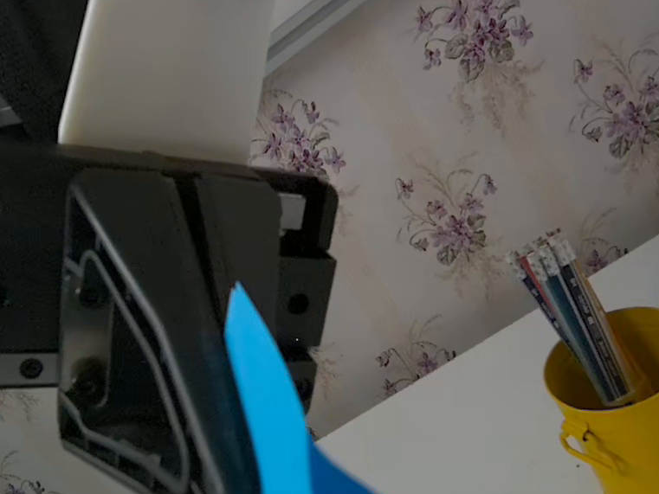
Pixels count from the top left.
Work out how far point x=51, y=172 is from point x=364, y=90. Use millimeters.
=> Approx. 552mm
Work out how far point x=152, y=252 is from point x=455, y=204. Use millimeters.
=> Approx. 622mm
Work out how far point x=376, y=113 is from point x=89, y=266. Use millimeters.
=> Approx. 567mm
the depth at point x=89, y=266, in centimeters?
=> Approx. 11.7cm
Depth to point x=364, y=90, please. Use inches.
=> Approx. 25.5in
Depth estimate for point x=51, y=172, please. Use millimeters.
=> Approx. 124mm
